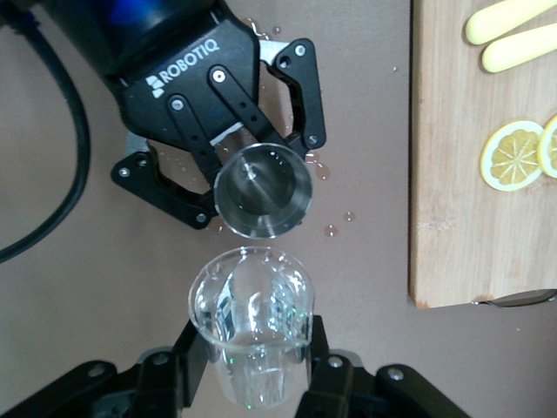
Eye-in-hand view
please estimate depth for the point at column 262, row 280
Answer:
Approx. 14.6 centimetres.
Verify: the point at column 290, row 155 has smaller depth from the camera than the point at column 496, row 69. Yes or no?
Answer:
Yes.
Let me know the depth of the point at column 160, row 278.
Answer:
Approx. 33.1 centimetres.
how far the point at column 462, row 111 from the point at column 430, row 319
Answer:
Approx. 21.9 centimetres.
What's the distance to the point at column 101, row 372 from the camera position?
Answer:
Approx. 10.5 centimetres.
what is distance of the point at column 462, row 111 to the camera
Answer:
Approx. 26.8 centimetres.
